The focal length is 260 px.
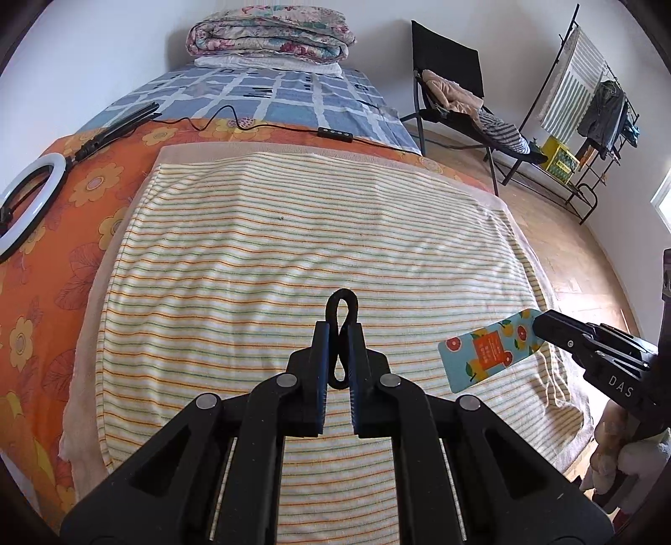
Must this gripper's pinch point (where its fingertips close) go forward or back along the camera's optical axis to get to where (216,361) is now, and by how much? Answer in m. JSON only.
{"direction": "forward", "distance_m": 0.035}

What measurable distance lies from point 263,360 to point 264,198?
0.17 metres

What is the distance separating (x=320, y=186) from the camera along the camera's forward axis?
0.31m

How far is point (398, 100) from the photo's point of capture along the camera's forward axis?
4.736ft

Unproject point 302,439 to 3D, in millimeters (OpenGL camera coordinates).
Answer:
(-24, -124, -150)

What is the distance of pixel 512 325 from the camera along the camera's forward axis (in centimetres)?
16.0

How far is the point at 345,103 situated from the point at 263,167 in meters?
0.53

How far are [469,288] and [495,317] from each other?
5.1 cm

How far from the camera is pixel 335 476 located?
137mm

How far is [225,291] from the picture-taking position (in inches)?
7.84

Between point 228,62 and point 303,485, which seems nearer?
point 303,485

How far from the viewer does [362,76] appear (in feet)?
3.59

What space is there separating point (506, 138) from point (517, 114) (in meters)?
1.14

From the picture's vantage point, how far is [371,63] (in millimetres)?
1250

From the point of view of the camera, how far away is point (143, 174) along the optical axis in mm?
278

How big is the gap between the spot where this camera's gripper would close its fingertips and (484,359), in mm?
102

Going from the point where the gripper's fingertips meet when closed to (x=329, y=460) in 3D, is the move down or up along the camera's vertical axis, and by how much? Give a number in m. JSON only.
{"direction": "down", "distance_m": 0.104}

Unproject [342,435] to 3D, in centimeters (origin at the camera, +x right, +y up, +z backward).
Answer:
(0.5, -12.5, -15.7)

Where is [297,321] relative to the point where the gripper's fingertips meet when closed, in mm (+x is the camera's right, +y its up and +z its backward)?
(-31, -11, -73)

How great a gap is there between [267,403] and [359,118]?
2.288 feet

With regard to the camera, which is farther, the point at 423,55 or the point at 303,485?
the point at 423,55

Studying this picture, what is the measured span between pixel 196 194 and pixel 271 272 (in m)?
0.14

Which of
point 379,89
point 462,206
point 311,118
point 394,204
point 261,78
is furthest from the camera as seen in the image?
point 379,89

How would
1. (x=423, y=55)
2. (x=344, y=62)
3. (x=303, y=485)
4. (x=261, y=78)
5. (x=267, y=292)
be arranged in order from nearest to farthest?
1. (x=303, y=485)
2. (x=267, y=292)
3. (x=261, y=78)
4. (x=423, y=55)
5. (x=344, y=62)

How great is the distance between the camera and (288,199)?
281 mm

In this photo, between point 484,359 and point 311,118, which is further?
point 311,118

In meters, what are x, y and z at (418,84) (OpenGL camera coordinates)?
(0.433, 0.947, -1.071)
